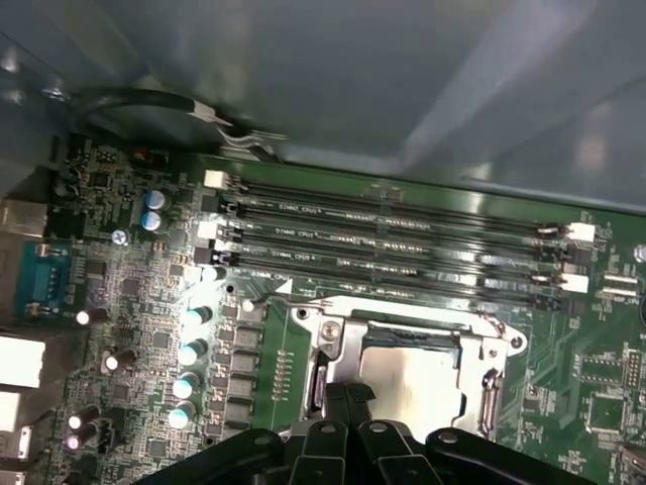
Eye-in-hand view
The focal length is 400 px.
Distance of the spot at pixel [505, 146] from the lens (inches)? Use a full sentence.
The estimated depth of the spot at pixel [505, 146] from the camera is 4.7 in.

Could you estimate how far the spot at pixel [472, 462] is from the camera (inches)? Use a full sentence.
In camera coordinates, the spot at pixel [472, 462] has a depth of 3.8 in.

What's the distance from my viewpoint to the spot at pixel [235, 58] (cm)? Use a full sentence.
The camera sees the spot at pixel [235, 58] at a depth of 9.7 cm.

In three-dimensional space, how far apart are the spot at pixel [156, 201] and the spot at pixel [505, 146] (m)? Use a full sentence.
As the crow flies, the spot at pixel [156, 201] to the spot at pixel [505, 146] is 0.131 m.

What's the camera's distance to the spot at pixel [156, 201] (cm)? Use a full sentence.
The spot at pixel [156, 201] lies at roughly 16.4 cm from the camera.

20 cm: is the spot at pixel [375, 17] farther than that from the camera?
No

